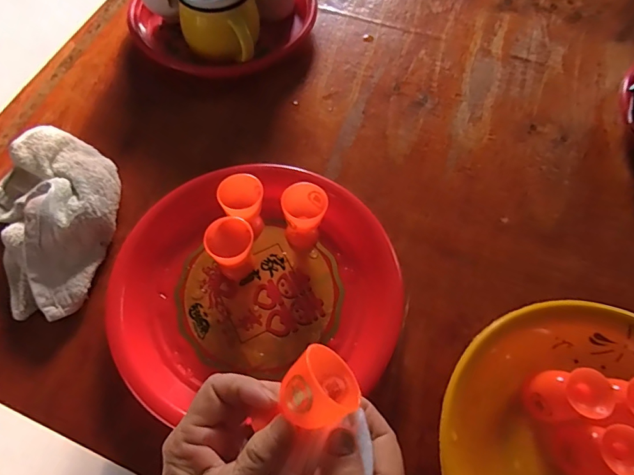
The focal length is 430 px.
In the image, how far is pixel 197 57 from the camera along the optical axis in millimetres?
548

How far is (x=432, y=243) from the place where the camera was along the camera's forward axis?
440mm

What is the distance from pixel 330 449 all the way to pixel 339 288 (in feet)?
0.622

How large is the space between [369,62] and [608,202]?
314 millimetres

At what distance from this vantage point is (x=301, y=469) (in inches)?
9.84

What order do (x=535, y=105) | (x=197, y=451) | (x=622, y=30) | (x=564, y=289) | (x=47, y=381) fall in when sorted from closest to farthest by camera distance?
(x=197, y=451) → (x=47, y=381) → (x=564, y=289) → (x=535, y=105) → (x=622, y=30)

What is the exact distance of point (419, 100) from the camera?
0.526 m

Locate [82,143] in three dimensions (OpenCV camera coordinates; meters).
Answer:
(-0.260, -0.104, 0.467)

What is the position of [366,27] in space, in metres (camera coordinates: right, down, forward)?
(0.066, -0.283, 0.585)

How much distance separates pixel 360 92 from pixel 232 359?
0.346m

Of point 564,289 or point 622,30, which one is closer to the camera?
point 564,289

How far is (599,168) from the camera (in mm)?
486

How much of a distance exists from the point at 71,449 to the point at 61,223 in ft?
2.124

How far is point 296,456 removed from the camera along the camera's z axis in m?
0.253

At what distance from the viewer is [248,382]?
10.50 inches

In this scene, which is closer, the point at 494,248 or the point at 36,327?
the point at 36,327

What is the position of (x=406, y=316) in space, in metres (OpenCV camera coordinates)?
(0.082, 0.074, 0.407)

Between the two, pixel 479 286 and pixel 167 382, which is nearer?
pixel 167 382

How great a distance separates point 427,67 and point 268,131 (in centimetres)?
22.2

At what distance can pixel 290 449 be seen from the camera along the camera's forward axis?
0.249 m

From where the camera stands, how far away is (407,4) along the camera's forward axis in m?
0.609

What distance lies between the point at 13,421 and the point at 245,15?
2.853 ft

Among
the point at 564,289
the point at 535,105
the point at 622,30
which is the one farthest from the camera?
the point at 622,30
